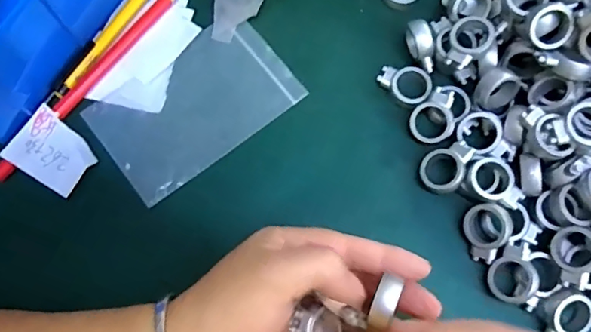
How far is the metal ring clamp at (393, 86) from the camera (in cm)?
33.1
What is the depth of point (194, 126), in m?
0.330
